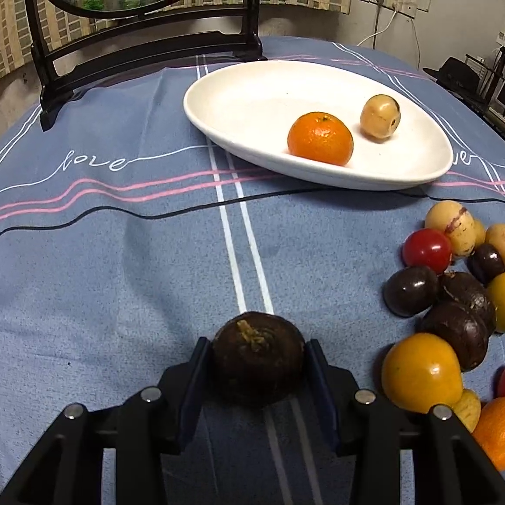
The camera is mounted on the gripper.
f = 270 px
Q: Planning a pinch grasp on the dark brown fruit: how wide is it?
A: 3.8cm
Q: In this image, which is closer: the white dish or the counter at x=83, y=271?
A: the counter
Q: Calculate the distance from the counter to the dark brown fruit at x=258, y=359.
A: 11.6cm
